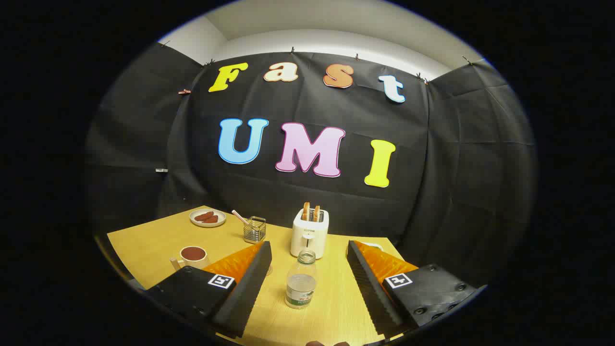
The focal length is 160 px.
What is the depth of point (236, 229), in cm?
64.5
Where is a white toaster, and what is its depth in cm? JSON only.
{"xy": [310, 231], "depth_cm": 48.9}
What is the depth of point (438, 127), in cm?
73.3
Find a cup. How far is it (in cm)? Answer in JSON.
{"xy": [193, 253], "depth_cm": 28.3}
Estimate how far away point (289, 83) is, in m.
0.832
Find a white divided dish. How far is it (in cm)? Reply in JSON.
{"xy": [199, 212], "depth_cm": 70.4}
